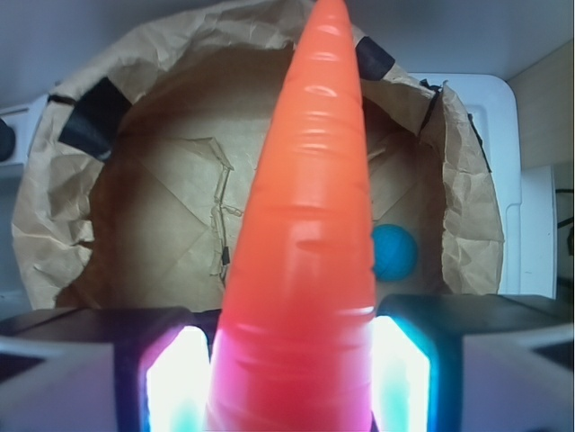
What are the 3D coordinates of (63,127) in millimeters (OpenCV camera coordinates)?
(-100, -44, 135)

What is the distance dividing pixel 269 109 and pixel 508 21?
0.551ft

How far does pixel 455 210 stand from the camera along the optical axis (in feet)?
0.453

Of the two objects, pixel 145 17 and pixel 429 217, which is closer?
pixel 145 17

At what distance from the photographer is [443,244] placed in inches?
5.73

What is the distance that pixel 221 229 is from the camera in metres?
0.233

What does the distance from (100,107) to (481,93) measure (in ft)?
0.913

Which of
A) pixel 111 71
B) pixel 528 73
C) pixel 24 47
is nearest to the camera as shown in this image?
pixel 111 71

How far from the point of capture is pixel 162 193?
23.2cm

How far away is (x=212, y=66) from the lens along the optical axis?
0.181 metres

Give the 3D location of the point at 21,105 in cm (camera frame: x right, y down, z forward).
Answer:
(-23.1, -10.5, 24.8)

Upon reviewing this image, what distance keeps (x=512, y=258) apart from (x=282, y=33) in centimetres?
24.8

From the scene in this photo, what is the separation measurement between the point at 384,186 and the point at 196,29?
166mm

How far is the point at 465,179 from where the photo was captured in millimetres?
131

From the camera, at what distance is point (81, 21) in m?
0.159

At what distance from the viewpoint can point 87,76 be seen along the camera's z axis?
135mm

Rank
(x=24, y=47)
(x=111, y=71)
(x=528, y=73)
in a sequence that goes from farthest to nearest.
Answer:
(x=528, y=73) > (x=24, y=47) > (x=111, y=71)

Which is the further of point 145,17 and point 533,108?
point 533,108

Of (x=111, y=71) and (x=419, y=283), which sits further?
(x=419, y=283)

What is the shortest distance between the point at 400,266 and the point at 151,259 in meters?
0.187

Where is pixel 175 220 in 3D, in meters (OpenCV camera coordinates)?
(-0.077, 0.000, 0.233)

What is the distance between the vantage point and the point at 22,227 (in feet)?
0.471

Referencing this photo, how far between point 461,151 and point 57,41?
0.243m
